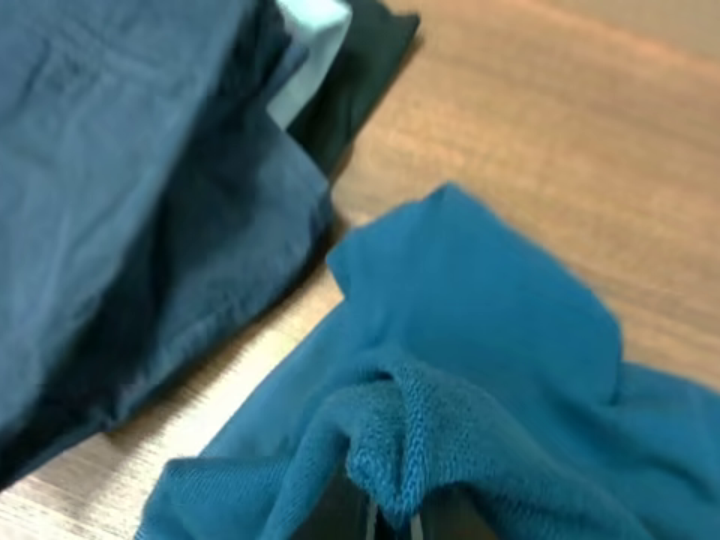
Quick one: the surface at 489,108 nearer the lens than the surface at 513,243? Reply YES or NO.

NO.

